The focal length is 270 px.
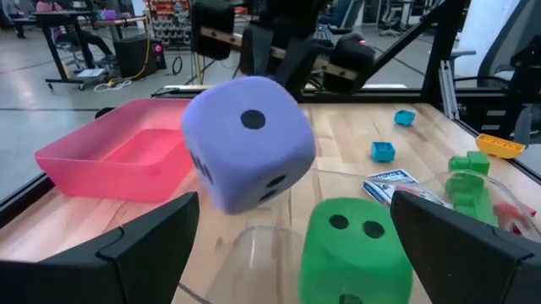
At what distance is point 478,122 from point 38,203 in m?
0.96

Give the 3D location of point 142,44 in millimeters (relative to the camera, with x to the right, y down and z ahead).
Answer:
(-2113, -1793, 4402)

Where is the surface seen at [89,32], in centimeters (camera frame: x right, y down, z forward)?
(-284.7, -189.9, 419.8)

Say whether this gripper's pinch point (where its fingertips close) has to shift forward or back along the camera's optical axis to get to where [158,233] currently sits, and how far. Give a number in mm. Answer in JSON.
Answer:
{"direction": "back", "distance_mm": 34}

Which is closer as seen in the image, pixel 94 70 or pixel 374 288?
pixel 374 288

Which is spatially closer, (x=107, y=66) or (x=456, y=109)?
(x=456, y=109)

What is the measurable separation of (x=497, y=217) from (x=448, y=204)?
54 millimetres

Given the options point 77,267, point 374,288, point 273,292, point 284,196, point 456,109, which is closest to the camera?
point 77,267

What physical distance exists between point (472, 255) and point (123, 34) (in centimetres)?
556.1

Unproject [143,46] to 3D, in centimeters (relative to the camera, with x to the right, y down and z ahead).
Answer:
(-211.1, -176.1, 442.8)

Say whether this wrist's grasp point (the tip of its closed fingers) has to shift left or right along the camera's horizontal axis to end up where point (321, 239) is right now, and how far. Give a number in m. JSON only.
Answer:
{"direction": "right", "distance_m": 0.025}

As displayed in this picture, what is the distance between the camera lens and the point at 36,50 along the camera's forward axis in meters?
4.98

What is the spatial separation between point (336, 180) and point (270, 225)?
140mm

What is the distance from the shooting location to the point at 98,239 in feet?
0.22

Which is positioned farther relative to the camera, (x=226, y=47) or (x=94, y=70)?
(x=94, y=70)

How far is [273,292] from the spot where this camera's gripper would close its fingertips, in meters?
0.18

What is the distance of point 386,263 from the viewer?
0.18m

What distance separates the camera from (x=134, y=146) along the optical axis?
53.0 centimetres

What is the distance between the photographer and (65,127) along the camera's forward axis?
9.193ft

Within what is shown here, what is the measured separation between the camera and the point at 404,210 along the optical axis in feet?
0.32

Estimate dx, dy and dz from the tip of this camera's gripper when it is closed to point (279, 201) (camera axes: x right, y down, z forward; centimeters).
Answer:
(-0.1, 4.4, 26.5)

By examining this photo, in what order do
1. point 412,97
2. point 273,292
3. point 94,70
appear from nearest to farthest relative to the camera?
point 273,292 → point 412,97 → point 94,70

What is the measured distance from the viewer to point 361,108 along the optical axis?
0.69 meters

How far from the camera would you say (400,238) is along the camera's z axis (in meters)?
0.10

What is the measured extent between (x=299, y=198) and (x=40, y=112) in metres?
3.94

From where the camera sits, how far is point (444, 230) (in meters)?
0.08

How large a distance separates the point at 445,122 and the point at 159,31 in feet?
17.28
